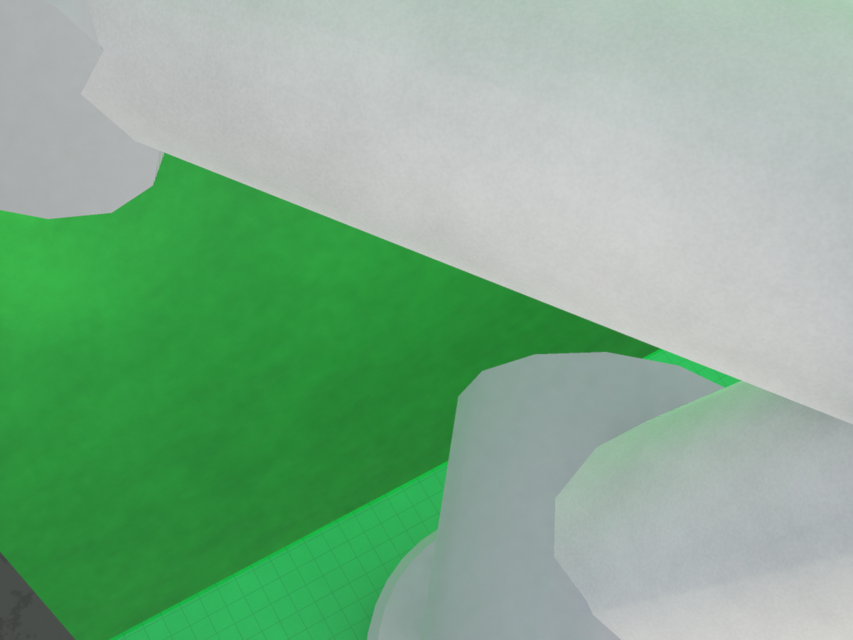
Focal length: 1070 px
Relative to the camera, the spot at (376, 609) sits at a depth of 41.6cm.
The spot at (12, 35) is at a depth of 22.4cm.
From the spot at (264, 198) to the spot at (431, 562) it is 25.6cm.
The z-distance from the camera to the spot at (438, 498) is 47.3cm.
The scene depth at the spot at (517, 365) is 30.8cm.
From the camera, the spot at (431, 562) is more distant than the spot at (131, 178) by 16.1cm.
As the crow flies, the spot at (438, 498) to the spot at (12, 35) is 30.0cm.
The distance between the camera and the spot at (264, 198) comes out to 59.6cm.
